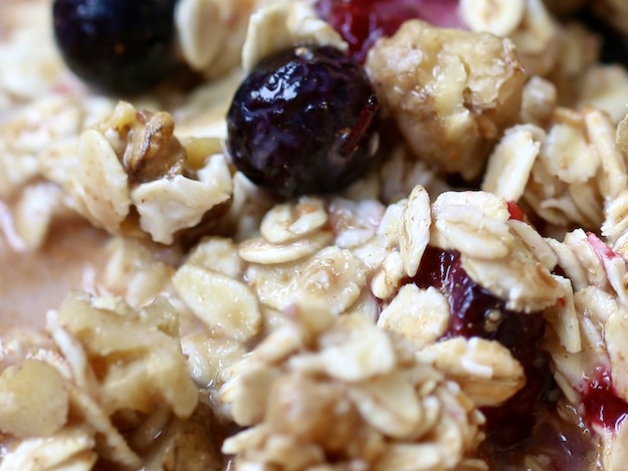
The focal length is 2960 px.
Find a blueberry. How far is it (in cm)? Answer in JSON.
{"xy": [303, 121], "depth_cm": 24.2}
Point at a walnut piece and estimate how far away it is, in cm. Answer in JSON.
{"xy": [447, 91], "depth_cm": 24.5}
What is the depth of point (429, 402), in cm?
22.5
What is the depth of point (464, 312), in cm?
23.4
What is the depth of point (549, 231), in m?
0.246
